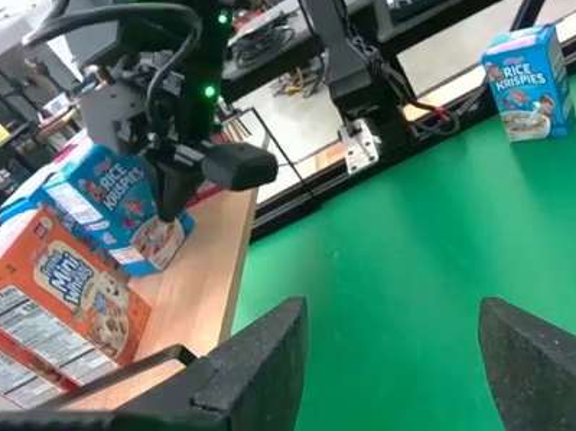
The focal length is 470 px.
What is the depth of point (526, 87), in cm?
52.3
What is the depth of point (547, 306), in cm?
39.4
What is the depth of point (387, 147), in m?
0.685
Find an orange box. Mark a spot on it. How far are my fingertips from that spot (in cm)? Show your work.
Where the fingertips would meet: pixel (395, 316), depth ≈ 11.0 cm
Orange box: pixel (35, 283), depth ≈ 31.1 cm
Forward = object depth - fingertip depth = 31.1 - 11.0 = 20.1 cm
Right of the fingertips ≈ -22.3 cm
Down from the fingertips ≈ 1.3 cm
Straight-line distance = sqrt(forward^2 + right^2 + down^2) = sqrt(20.1^2 + (-22.3)^2 + 1.3^2) = 30.0 cm
